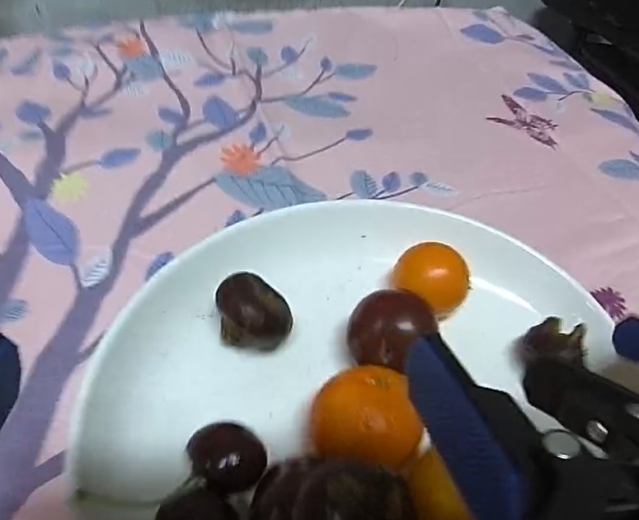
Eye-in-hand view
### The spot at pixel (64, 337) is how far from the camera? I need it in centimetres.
About 21.8 centimetres

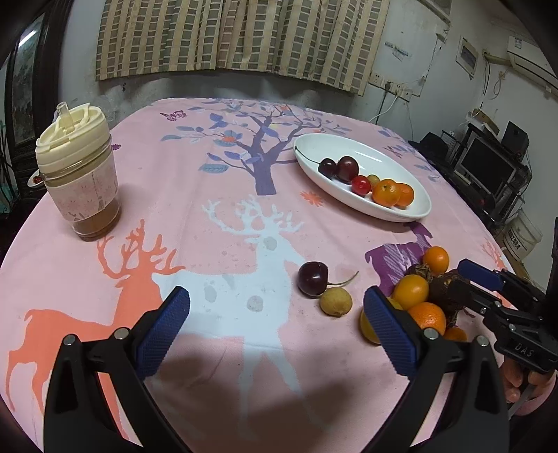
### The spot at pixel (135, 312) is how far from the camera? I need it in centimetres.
About 12.8 centimetres

